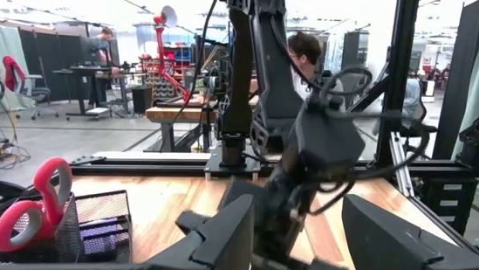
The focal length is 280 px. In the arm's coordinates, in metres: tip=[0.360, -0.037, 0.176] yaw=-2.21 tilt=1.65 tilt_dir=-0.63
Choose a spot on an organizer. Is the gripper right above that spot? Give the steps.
Organizer: pixel (60, 249)
Spot straight below the gripper: below the picture
Offset right in the picture ≈ -0.211 m
Offset up in the picture ≈ 0.128 m
Picture right, in the arm's axes = (cos(yaw), sin(yaw)) = (cos(-2.21), sin(-2.21)) = (-0.597, -0.803)
Picture up, in the arm's axes = (-sin(yaw), cos(yaw)) = (0.803, -0.597)
Move = offset right × picture right + offset up × picture up = -0.211 × (-0.597, -0.803) + 0.128 × (0.803, -0.597) = (0.229, 0.093) m
Goal = tip + move = (0.360, -0.037) + (0.229, 0.093) = (0.589, 0.056) m
Distance to move = √(0.229² + 0.093²) = 0.247 m
Lined up (within 0.02 m)? 0.247 ≥ 0.02, so no
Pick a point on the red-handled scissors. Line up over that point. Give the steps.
Red-handled scissors: pixel (43, 211)
Spot straight below the gripper: below the picture
Offset right in the picture ≈ -0.212 m
Offset up in the picture ≈ 0.119 m
Picture right, in the arm's axes = (cos(yaw), sin(yaw)) = (cos(-2.21), sin(-2.21)) = (-0.597, -0.803)
Picture up, in the arm's axes = (-sin(yaw), cos(yaw)) = (0.803, -0.597)
Move = offset right × picture right + offset up × picture up = -0.212 × (-0.597, -0.803) + 0.119 × (0.803, -0.597) = (0.222, 0.099) m
Goal = tip + move = (0.360, -0.037) + (0.222, 0.099) = (0.582, 0.062) m
Distance to move = √(0.222² + 0.099²) = 0.243 m
Lined up before moving (within 0.02 m)? 0.243 ≥ 0.02, so no
